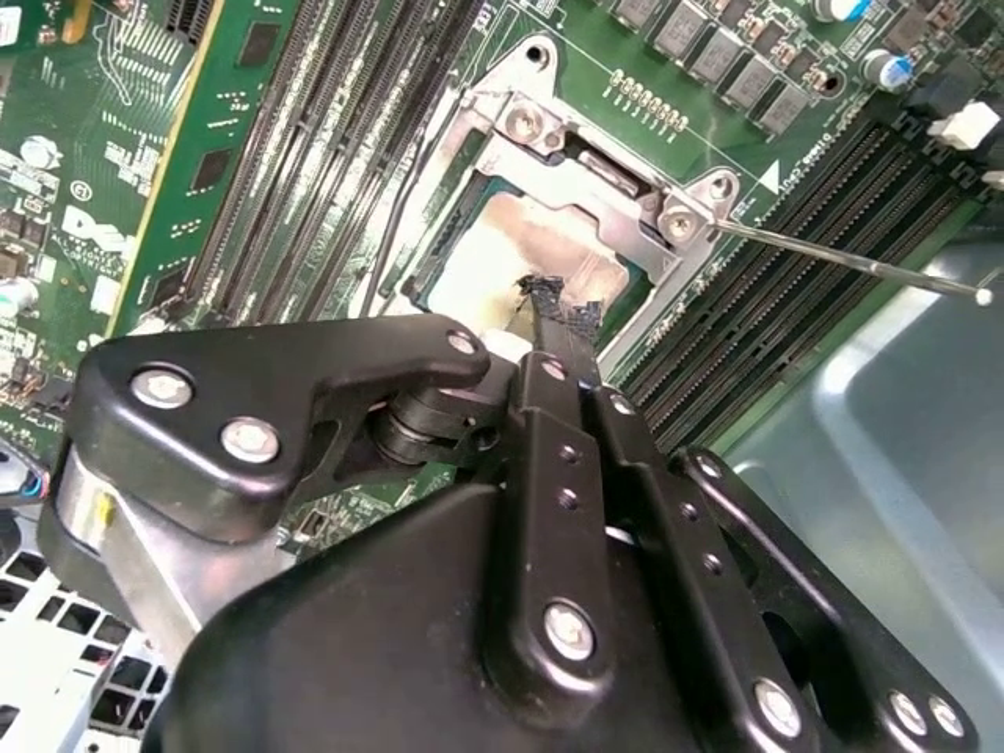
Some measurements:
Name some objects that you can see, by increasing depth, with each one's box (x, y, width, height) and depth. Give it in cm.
green RAM module: [108, 0, 190, 334]; 11.9 cm
green motherboard: [0, 0, 1004, 457]; 12.6 cm
black memory slot: [300, 0, 180, 320]; 13.7 cm
black memory slot: [220, 0, 169, 317]; 13.8 cm
black memory slot: [251, 0, 184, 322]; 14.1 cm
black memory slot: [185, 0, 166, 303]; 16.4 cm

